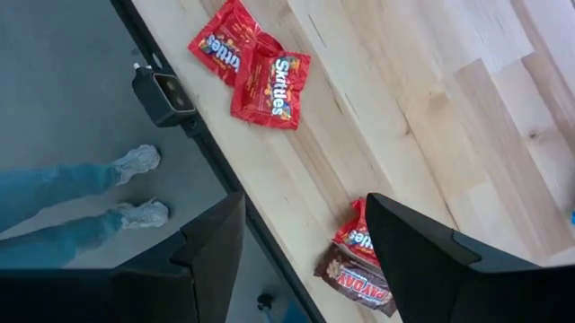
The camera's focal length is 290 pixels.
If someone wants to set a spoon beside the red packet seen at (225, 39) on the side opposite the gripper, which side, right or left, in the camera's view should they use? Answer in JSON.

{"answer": "left"}

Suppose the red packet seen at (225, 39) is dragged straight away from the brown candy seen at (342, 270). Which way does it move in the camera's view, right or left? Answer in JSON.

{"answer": "left"}

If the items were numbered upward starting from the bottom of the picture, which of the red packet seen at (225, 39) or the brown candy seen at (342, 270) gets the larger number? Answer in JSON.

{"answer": "the red packet"}

